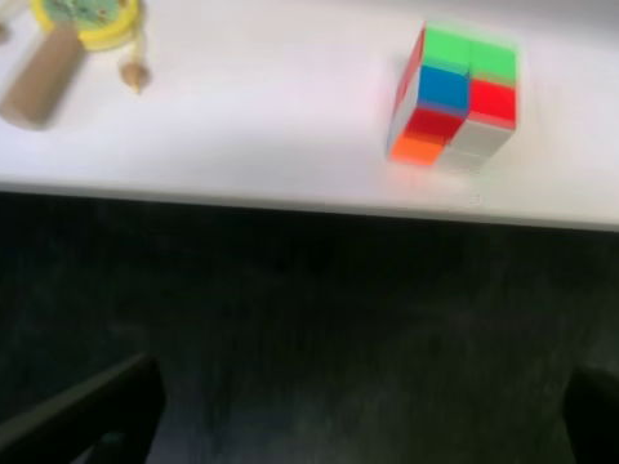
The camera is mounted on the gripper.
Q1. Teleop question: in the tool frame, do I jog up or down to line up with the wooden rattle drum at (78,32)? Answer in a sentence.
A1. It's up.

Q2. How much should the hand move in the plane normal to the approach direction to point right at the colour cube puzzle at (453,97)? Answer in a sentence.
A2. It's 3.7 cm right and 3.9 cm up.

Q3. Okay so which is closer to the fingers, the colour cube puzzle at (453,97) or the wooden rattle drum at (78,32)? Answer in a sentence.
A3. Closest is the colour cube puzzle.

